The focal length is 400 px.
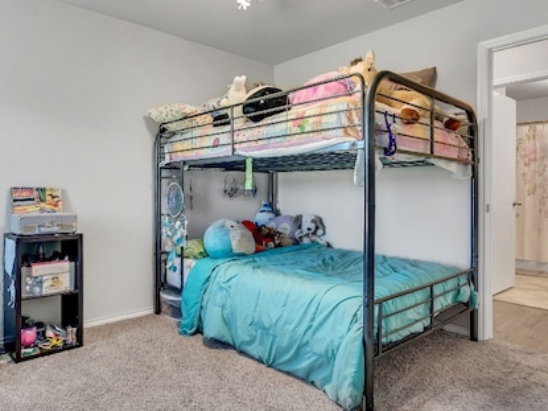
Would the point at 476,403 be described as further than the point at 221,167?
No

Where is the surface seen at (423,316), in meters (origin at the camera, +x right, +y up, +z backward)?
(0.83, -0.62, -2.37)

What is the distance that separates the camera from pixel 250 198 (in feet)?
13.4

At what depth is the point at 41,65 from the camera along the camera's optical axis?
2.64 metres

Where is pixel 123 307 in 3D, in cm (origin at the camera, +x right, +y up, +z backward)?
(-120, -81, -310)

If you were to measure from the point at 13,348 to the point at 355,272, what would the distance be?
2170 millimetres

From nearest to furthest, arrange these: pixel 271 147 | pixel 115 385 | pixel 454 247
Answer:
pixel 115 385, pixel 271 147, pixel 454 247

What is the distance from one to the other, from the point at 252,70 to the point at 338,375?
313 cm

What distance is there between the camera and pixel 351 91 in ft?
7.01

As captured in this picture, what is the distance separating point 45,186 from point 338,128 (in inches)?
79.2

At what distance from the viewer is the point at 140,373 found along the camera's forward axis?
2.19 metres

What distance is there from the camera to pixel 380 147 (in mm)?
2128

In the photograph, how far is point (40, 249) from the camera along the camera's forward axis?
100 inches

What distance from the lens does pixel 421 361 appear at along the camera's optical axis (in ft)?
8.35

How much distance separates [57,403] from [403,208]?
2723mm

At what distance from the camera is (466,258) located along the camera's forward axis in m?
3.04

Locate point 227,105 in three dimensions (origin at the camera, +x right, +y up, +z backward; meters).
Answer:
(-0.32, 0.68, -2.72)

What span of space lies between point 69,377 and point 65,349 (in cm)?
42

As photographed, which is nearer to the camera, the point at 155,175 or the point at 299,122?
the point at 299,122

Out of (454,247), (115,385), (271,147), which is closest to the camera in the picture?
(115,385)

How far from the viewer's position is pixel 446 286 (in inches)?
104

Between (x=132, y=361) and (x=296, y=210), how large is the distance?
222 cm

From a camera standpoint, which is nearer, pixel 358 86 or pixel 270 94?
pixel 358 86
